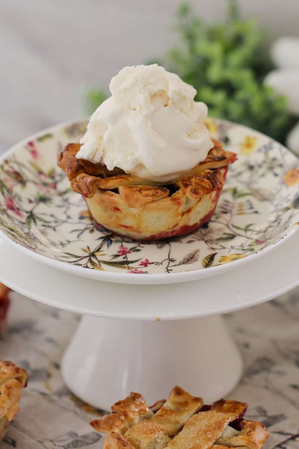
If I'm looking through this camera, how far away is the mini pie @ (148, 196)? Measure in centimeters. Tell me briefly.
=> The distance between the lens and the mini pie @ (148, 196) is 42.4cm.
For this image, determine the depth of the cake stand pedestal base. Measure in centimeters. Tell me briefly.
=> The cake stand pedestal base appears at a camera distance of 47.6cm.
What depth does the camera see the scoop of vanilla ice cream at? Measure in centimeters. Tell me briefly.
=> The camera sees the scoop of vanilla ice cream at a depth of 42.7cm.
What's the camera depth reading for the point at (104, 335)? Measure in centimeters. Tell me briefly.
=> The estimated depth of the point at (104, 335) from the camera is 48.4cm.
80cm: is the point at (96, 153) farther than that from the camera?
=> no
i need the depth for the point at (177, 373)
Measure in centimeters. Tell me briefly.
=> The distance between the lens and the point at (177, 373) is 47.5cm.
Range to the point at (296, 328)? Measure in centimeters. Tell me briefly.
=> Along the camera's viewing axis, the point at (296, 328) is 53.7cm out.
